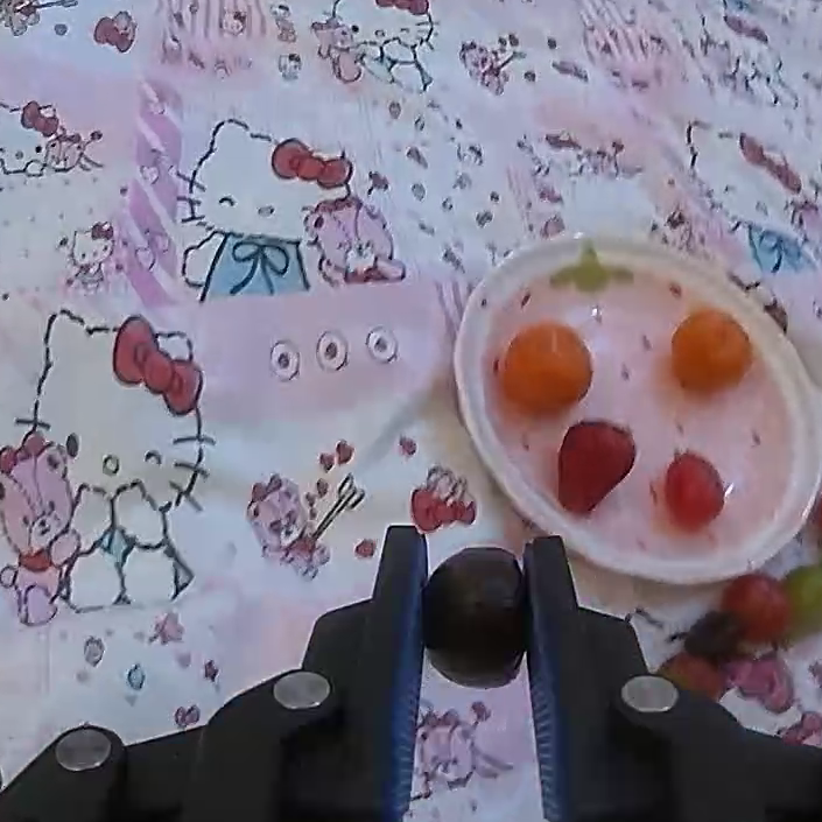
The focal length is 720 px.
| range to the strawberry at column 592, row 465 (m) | 0.313 |
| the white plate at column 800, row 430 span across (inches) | 7.8 |
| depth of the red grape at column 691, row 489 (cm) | 31.9 |
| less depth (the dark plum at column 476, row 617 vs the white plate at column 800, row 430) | dark plum |
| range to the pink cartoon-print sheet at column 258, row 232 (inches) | 13.4 |
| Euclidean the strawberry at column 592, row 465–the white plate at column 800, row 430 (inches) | 5.1 |
